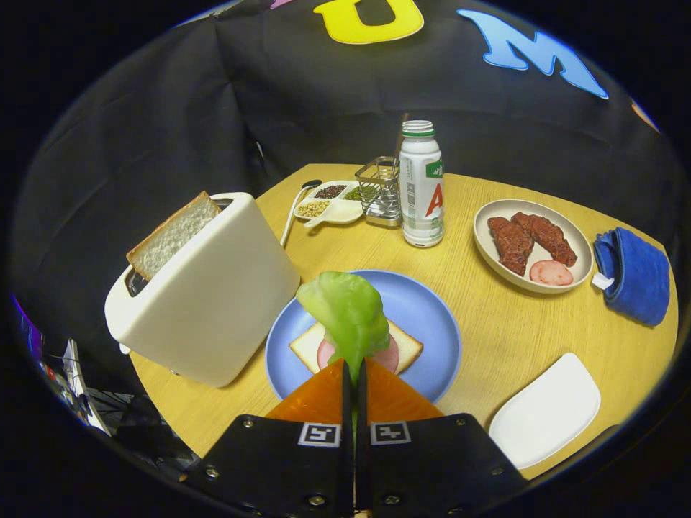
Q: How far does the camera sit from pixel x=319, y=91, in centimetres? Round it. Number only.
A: 49
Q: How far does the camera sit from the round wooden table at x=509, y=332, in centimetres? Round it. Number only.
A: 21
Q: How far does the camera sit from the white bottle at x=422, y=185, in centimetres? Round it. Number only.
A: 27
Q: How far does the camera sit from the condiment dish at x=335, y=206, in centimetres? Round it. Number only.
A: 47
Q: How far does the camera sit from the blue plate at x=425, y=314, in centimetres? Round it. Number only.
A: 24
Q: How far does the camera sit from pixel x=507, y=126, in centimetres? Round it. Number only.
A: 35
